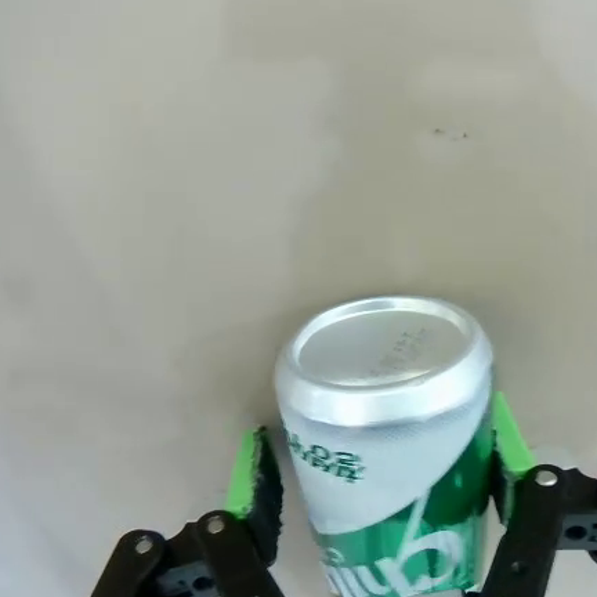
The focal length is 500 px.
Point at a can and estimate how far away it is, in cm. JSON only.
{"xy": [383, 380], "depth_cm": 10.6}
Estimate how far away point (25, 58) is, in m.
0.110
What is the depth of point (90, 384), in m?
0.153
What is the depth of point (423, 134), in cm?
12.3
